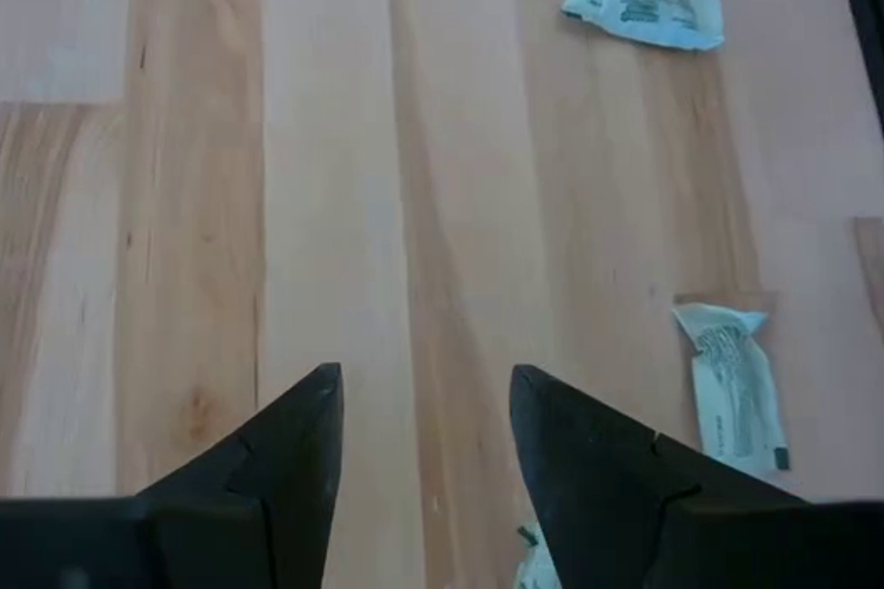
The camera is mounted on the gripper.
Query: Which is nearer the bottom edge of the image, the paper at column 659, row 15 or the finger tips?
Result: The finger tips are nearer the bottom of the image than the paper at column 659, row 15.
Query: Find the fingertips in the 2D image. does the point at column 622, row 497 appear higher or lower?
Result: In the 2D image, the point at column 622, row 497 appears lower than the fingertips.
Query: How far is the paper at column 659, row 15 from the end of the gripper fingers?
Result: 17.4 centimetres in a straight line.
